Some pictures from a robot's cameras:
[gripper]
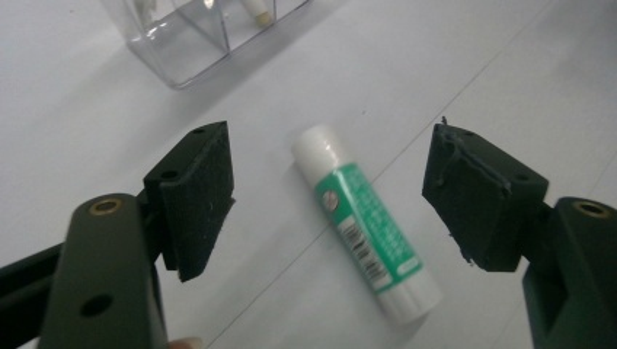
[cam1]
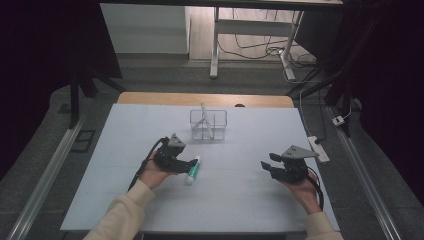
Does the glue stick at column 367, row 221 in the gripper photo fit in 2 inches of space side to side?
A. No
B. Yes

B. Yes

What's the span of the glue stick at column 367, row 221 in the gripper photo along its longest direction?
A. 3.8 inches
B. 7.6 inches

A. 3.8 inches

